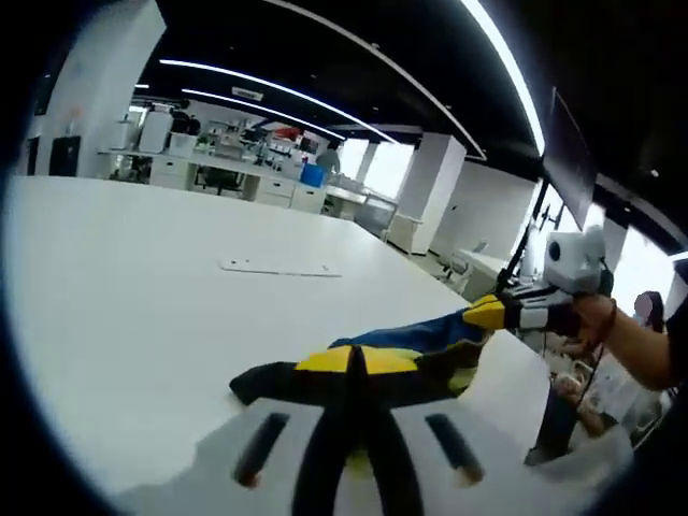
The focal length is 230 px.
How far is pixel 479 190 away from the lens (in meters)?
4.706

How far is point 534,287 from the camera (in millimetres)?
216

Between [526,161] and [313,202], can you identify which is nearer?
[313,202]

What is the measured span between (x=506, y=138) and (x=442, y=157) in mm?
1463

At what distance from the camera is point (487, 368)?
1.260ft

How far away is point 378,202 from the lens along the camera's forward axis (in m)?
2.977

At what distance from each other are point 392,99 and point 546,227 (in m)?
3.654

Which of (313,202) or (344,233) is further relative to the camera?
(313,202)

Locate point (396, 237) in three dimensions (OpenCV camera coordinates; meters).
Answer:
(0.794, -0.304, 4.254)

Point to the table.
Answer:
(160, 311)

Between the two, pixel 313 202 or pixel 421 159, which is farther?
pixel 421 159

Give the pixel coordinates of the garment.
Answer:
(414, 348)

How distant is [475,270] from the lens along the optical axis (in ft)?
7.521

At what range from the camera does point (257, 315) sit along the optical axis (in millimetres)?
325

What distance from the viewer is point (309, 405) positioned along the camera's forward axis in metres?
0.063

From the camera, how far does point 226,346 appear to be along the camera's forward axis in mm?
241

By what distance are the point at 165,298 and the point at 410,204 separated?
4.815m

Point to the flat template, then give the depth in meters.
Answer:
(282, 268), 0.495 meters

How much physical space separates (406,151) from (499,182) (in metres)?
2.513

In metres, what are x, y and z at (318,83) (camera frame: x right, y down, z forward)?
(-0.738, -3.529, 3.719)
